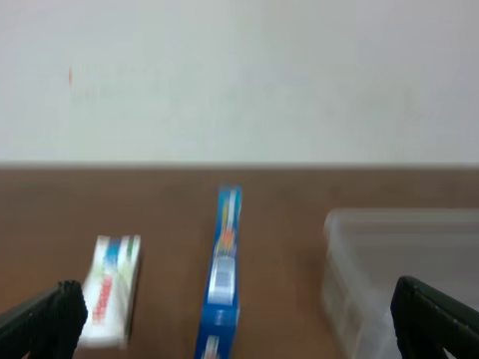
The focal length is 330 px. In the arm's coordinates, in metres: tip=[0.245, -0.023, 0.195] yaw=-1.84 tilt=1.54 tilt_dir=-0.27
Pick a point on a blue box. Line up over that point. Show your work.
Blue box: pixel (221, 309)
Spot straight below the gripper: below the picture
Error right in the picture ≈ 0.001 m
Error up in the picture ≈ 0.085 m
Picture right, in the arm's axes = (cos(yaw), sin(yaw)) = (cos(-1.84), sin(-1.84)) = (-0.266, -0.964)
Picture up, in the arm's axes = (-sin(yaw), cos(yaw)) = (0.964, -0.266)
Move = error right × picture right + error up × picture up = 0.001 × (-0.266, -0.964) + 0.085 × (0.964, -0.266) = (0.082, -0.024) m
New position = tip + move = (0.245, -0.023) + (0.082, -0.024) = (0.327, -0.047) m
Length of the move = √(0.082² + (-0.024)²) = 0.085 m
Lined up before the move (within 0.02 m)? 0.085 ≥ 0.02, so no
